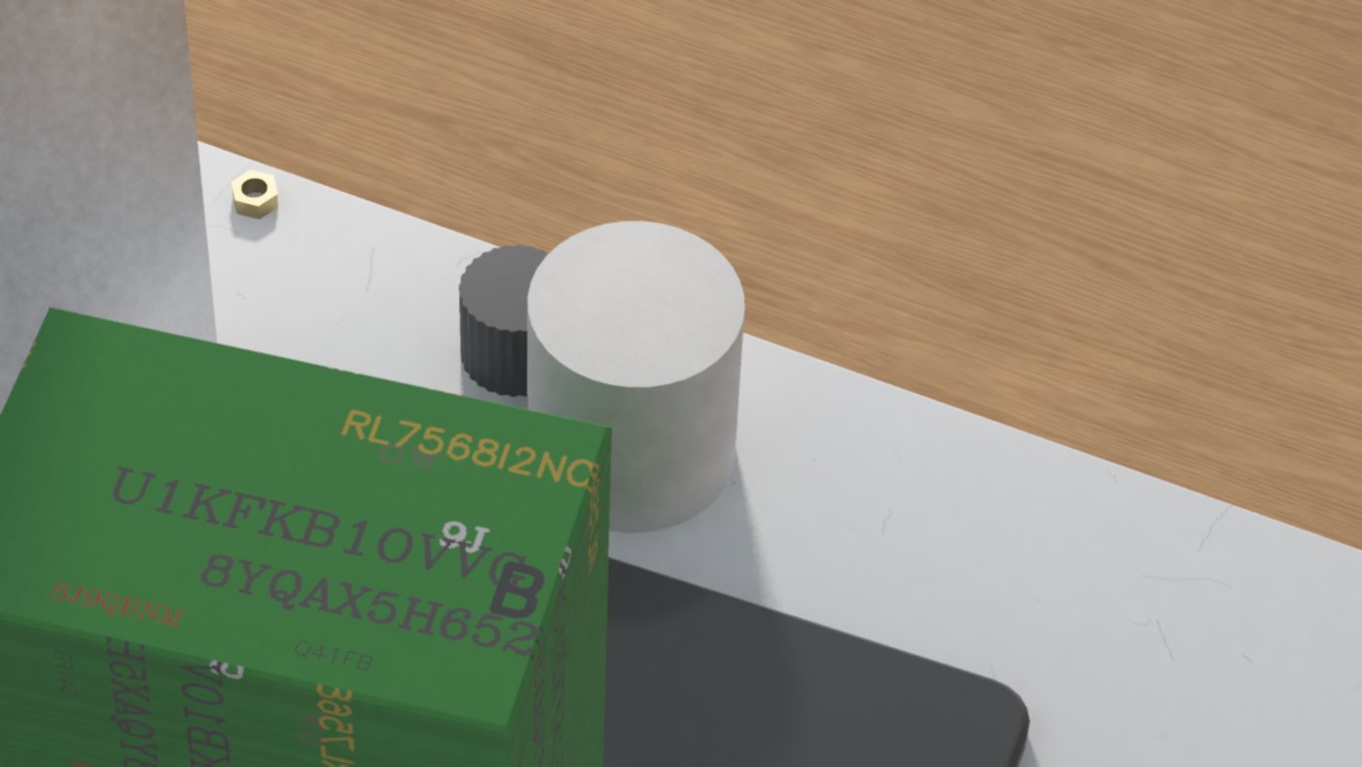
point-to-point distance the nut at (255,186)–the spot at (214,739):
28 centimetres
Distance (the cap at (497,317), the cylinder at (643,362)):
5 centimetres
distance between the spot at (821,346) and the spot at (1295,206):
25 centimetres
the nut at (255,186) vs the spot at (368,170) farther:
the spot at (368,170)
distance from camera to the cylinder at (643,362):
81 centimetres
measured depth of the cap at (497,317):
86 centimetres
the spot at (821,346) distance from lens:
185 centimetres
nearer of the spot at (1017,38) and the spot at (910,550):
the spot at (910,550)
